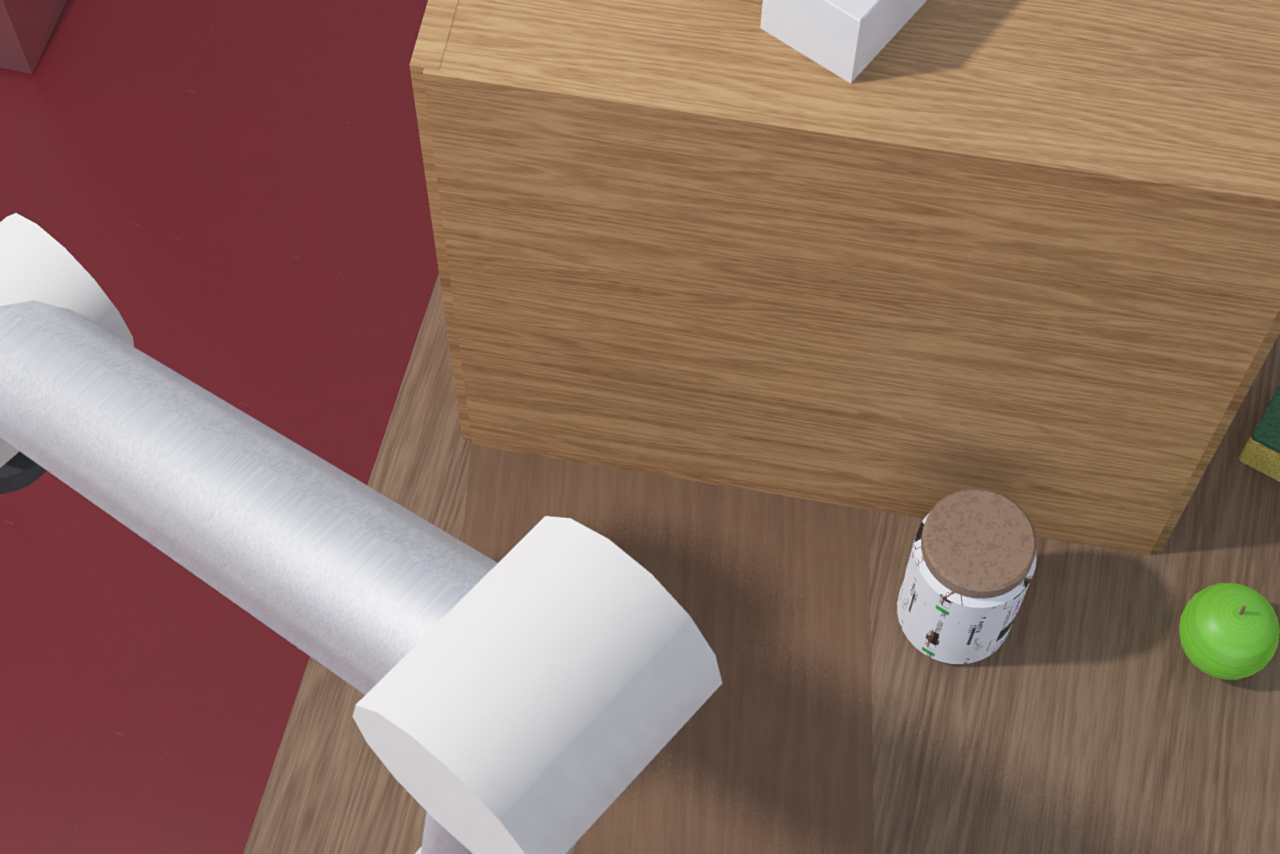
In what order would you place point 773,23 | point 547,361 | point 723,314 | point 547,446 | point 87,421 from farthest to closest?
point 547,446, point 547,361, point 723,314, point 773,23, point 87,421

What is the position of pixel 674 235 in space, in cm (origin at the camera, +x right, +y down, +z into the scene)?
(2.0, -11.0, 119.8)

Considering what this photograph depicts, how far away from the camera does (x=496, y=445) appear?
1471 millimetres

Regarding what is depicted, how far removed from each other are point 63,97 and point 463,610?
1910 mm

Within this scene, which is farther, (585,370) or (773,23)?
(585,370)

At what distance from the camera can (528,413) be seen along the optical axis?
4.661ft

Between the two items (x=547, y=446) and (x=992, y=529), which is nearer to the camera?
(x=992, y=529)

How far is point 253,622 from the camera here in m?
2.167

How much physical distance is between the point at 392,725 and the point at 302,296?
1693 millimetres

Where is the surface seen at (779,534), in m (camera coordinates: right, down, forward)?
(0.096, 0.074, 1.446)

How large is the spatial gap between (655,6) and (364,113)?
139.5 cm

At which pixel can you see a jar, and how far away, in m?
[967,576], 1.300 m

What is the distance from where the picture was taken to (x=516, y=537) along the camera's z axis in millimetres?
1443

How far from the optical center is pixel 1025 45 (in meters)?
1.117

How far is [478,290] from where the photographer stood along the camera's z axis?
4.234 feet

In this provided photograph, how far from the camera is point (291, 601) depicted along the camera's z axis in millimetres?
795

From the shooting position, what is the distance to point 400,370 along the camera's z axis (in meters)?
2.310

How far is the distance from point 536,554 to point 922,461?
2.243ft
